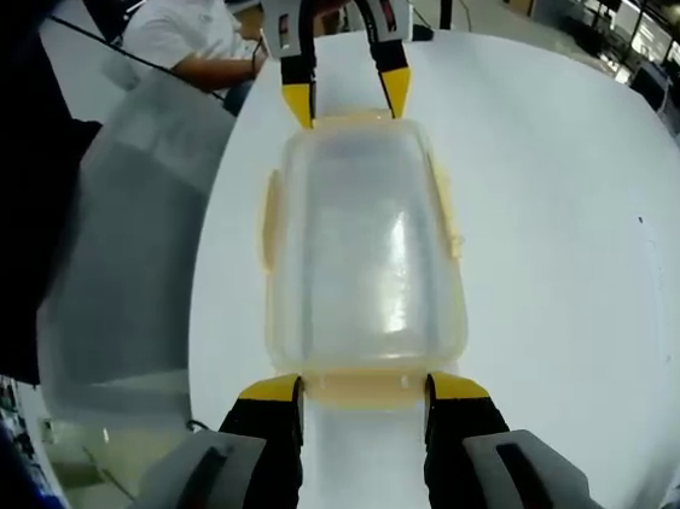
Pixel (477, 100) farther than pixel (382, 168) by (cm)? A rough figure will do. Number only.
6

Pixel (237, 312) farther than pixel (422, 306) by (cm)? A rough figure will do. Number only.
6

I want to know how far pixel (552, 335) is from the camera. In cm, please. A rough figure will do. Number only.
17

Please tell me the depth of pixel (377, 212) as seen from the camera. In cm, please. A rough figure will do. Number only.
20

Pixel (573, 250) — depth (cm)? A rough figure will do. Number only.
18

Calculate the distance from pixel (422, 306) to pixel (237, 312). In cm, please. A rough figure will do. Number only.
17

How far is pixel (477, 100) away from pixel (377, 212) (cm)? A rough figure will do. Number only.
25

